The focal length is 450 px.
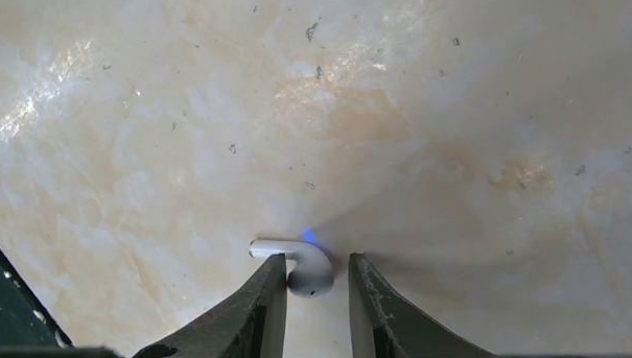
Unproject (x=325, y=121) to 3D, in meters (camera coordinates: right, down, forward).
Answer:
(0.003, -0.017, 0.138)

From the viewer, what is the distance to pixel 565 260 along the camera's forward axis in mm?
127

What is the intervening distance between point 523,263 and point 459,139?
4.3cm

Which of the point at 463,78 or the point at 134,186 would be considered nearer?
the point at 463,78

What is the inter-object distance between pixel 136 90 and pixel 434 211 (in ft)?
0.35

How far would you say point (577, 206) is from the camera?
0.400 feet

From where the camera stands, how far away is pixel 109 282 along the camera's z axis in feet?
0.62

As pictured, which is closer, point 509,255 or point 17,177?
point 509,255

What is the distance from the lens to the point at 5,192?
0.635ft

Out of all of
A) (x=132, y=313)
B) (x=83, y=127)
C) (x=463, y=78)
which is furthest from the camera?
(x=132, y=313)

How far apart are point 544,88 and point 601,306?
67 millimetres

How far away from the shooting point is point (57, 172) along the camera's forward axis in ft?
0.59

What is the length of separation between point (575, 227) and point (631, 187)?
0.02 meters

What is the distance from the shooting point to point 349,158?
13.9cm

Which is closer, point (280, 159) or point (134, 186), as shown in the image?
point (280, 159)

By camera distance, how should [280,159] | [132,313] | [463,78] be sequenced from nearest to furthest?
[463,78] < [280,159] < [132,313]

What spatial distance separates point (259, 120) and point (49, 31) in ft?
0.27

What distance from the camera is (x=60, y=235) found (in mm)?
191

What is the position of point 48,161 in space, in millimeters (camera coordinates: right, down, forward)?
(-105, -7, 180)

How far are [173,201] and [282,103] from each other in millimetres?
58

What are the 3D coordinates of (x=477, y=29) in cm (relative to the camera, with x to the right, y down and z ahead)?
(4.2, -3.9, 11.7)

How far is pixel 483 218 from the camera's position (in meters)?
0.13

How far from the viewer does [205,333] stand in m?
0.08
